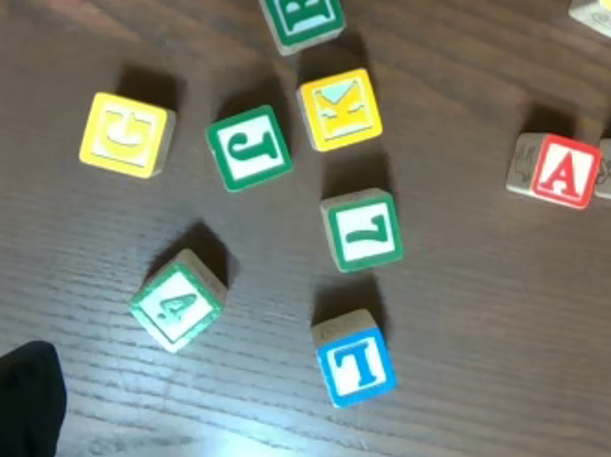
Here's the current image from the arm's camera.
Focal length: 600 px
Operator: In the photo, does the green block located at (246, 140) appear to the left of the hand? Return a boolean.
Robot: true
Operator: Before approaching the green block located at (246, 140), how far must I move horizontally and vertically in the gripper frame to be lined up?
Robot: You'd move 4.2 centimeters to the left and 3.0 centimeters down.
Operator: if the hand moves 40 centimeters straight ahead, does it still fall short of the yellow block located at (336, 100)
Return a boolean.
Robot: false
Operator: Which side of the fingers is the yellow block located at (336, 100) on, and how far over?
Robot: About 0.4 centimeters to the left.
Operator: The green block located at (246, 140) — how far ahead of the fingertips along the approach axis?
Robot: 16.2 centimeters along the approach axis.
